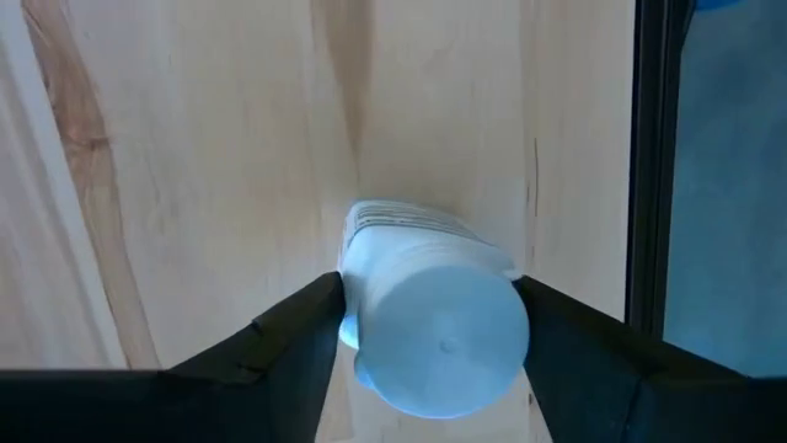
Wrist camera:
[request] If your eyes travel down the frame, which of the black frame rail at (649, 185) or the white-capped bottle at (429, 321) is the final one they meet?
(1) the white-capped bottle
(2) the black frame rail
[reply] 1
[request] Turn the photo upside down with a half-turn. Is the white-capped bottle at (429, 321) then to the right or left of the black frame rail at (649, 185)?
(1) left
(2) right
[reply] 2
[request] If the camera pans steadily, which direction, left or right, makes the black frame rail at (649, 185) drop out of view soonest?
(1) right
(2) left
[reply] 2
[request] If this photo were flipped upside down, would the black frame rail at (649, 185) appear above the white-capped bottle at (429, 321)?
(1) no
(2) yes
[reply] 1
